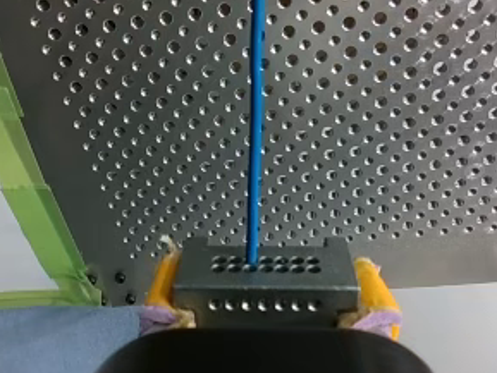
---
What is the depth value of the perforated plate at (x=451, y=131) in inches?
15.3 inches
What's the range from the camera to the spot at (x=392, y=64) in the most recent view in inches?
14.2 inches
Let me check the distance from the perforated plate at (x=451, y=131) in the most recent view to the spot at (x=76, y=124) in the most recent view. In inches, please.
11.3 inches
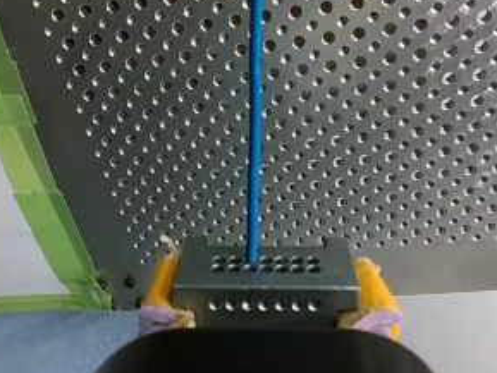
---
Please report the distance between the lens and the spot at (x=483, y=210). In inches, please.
16.7 inches
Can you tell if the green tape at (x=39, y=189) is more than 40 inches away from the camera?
no
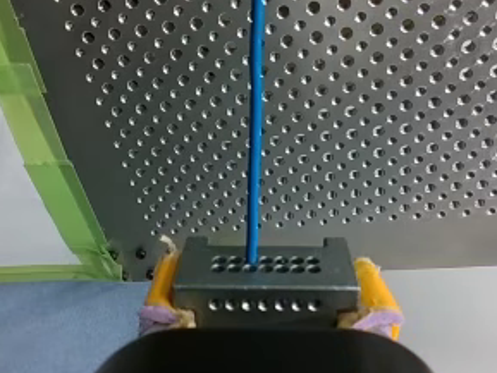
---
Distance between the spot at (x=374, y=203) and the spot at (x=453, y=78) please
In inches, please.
4.9 inches
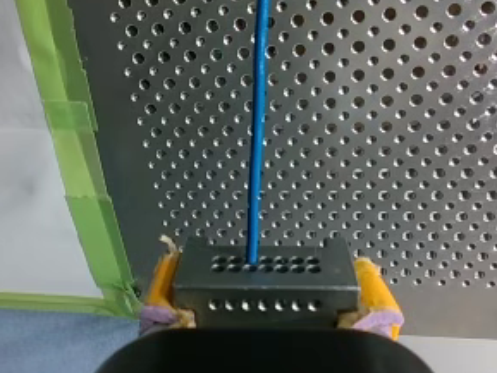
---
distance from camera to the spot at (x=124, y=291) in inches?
20.7 inches
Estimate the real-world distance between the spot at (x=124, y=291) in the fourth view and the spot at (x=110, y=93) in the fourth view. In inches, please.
8.4 inches
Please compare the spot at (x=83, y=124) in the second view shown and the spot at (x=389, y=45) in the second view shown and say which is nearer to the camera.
the spot at (x=389, y=45) in the second view shown
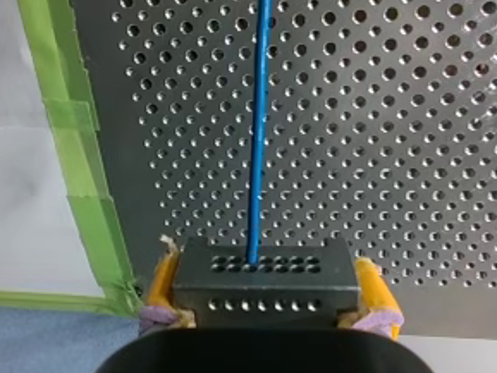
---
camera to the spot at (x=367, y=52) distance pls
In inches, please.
14.0 inches
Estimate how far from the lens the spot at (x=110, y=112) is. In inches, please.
16.5 inches
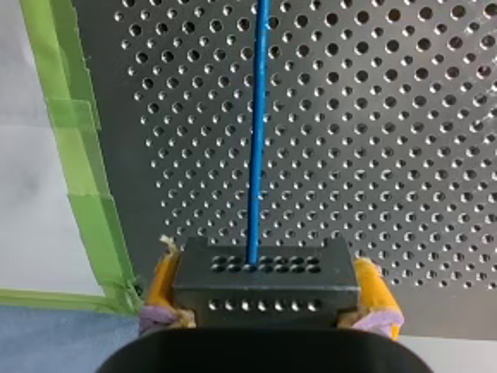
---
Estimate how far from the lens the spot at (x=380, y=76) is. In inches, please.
14.3 inches
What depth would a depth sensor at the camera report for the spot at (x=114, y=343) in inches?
24.7 inches
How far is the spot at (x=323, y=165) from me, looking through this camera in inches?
16.2 inches
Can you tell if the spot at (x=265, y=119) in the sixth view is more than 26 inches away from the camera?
no
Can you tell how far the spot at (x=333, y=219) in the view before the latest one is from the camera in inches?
17.1 inches
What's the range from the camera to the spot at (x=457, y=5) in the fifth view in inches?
13.0 inches
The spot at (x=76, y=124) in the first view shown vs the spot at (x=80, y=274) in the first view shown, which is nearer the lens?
the spot at (x=76, y=124) in the first view shown
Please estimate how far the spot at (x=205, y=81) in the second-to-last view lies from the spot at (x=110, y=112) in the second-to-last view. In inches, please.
3.4 inches
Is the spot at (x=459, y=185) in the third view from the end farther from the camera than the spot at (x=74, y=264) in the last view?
no
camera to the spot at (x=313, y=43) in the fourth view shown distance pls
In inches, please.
14.1 inches
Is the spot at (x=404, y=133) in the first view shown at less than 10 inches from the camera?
no
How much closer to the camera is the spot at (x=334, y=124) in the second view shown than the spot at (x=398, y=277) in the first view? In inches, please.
3.5 inches
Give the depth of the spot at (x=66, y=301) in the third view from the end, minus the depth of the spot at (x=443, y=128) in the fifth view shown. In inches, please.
7.4 inches
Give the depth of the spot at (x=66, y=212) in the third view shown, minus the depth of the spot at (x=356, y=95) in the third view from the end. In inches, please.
4.4 inches
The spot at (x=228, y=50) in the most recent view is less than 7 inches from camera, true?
no
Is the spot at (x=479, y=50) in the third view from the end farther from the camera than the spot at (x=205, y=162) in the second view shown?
no
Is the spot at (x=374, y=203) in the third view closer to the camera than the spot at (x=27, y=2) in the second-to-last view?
no
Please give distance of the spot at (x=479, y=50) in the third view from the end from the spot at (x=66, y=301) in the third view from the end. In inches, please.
18.3 inches
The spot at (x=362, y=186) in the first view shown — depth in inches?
16.6 inches
